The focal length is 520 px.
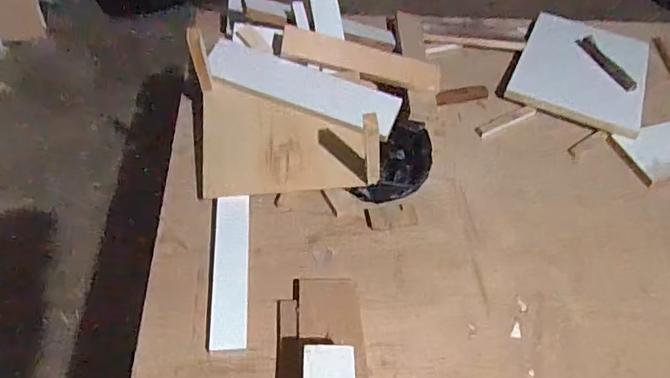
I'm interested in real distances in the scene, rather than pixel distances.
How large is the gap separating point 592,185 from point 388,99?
38.7 cm

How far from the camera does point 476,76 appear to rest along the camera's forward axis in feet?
3.318

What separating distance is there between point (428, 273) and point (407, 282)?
0.118ft

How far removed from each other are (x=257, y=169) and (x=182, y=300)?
226mm

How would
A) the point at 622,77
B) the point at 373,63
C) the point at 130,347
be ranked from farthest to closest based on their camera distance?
the point at 622,77 → the point at 373,63 → the point at 130,347

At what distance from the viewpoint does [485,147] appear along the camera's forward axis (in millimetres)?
913

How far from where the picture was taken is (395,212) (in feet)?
2.621

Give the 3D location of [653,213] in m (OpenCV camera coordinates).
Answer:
(0.534, 0.042, 0.867)

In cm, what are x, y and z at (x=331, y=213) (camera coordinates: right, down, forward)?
(-0.5, 3.8, 79.1)

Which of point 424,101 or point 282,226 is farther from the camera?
point 424,101

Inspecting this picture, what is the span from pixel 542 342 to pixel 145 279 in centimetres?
54.4

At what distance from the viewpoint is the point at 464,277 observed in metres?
0.747

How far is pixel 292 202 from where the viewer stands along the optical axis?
31.51 inches

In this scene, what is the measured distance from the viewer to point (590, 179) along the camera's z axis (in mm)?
894

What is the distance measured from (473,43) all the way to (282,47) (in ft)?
1.393

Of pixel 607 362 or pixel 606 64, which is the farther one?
pixel 606 64

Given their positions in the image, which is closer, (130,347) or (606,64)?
(130,347)

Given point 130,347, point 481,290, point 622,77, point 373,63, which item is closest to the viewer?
point 130,347

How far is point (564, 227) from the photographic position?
83.5 centimetres

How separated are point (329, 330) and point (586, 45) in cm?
79.3

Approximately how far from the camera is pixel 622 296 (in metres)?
0.747

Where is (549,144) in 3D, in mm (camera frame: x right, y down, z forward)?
(387, -81, 930)

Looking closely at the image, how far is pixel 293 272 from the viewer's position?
73.6cm
